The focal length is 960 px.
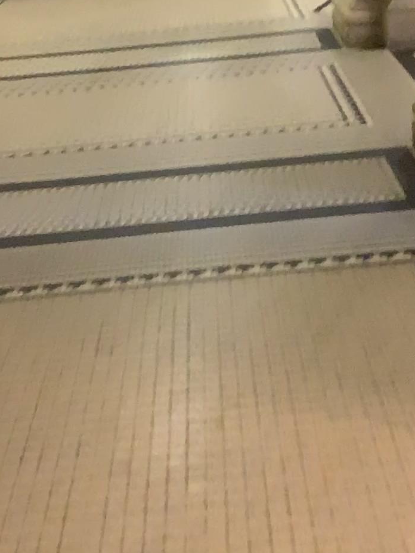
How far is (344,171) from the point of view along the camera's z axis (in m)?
3.91

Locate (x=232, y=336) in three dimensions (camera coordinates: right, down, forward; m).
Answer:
(0.07, 0.17, 2.78)

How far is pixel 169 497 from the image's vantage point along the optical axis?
7.15 ft

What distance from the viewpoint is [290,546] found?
6.58 ft

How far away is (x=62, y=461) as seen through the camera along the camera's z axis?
7.65 feet

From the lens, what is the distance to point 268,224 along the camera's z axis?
3.44 metres

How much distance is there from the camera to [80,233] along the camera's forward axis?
3526 millimetres

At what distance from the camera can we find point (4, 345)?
2870 mm

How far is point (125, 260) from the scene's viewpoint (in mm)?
3282

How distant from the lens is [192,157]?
4173 millimetres

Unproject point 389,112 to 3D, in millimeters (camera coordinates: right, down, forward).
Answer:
(880, -788, 4562)

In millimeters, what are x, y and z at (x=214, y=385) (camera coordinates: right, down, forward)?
(19, 282, 2561)
